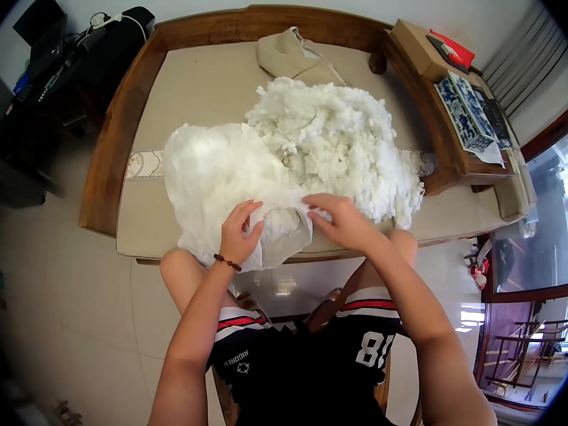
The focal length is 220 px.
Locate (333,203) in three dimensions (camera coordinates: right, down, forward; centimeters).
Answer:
(8.4, -1.6, 36.8)

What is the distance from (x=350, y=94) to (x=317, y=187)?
234 millimetres

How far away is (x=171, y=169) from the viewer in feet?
1.576

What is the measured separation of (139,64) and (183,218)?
611mm

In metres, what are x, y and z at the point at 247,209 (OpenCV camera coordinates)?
(-0.077, -0.008, 0.462)

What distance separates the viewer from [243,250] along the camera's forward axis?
44.9cm

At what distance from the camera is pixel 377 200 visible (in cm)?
48.5

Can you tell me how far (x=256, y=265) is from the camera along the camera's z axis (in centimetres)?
51.6

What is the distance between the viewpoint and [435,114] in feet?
1.659

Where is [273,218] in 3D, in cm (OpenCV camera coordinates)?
(-2.6, 1.4, 53.8)

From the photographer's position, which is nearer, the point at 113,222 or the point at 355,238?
the point at 355,238

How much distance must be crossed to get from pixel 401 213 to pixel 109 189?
0.846 meters

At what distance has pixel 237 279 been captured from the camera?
1079mm

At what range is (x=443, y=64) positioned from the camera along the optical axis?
0.448 m

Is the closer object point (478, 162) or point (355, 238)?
point (355, 238)

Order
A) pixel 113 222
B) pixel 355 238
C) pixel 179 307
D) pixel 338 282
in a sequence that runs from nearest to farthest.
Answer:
pixel 355 238, pixel 179 307, pixel 113 222, pixel 338 282

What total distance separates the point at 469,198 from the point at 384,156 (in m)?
0.575

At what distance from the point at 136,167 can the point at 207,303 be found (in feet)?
1.613

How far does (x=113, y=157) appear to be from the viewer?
19.11 inches

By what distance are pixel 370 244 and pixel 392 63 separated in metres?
0.804

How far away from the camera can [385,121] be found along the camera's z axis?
465 mm

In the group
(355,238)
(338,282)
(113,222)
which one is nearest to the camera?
(355,238)

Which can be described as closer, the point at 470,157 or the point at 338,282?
the point at 470,157
